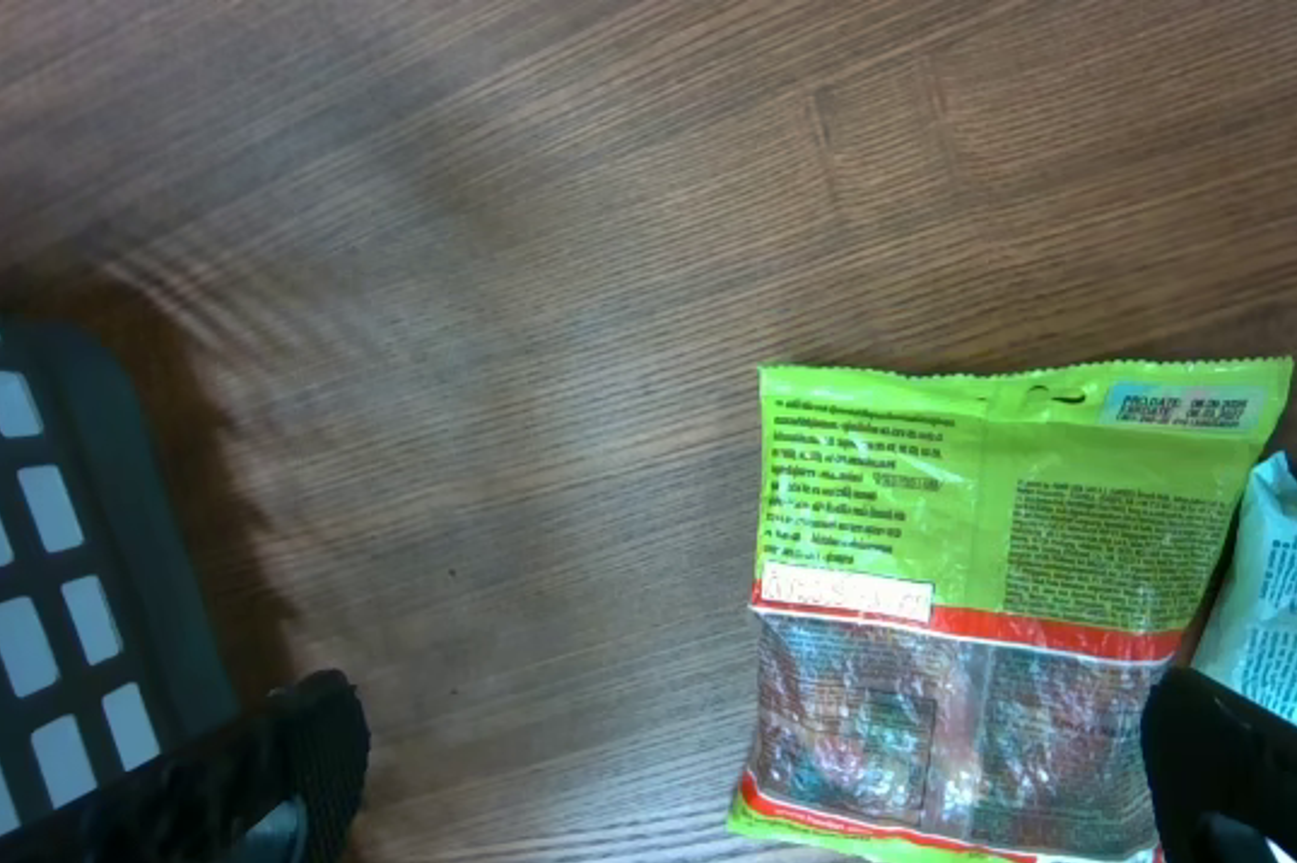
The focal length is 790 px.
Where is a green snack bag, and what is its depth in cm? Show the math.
Location: (1001, 507)
Endpoints: (754, 586), (1189, 619)
Apparent span = sqrt((1189 - 754)^2 + (619 - 586)^2) = 436 px
Actual span: about 12.3 cm
Depth = focal length * actual span / apparent span = 790 * 12.3 / 436 = 22.3 cm
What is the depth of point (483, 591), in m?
0.277
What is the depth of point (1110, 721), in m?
0.220
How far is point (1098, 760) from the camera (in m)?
0.223
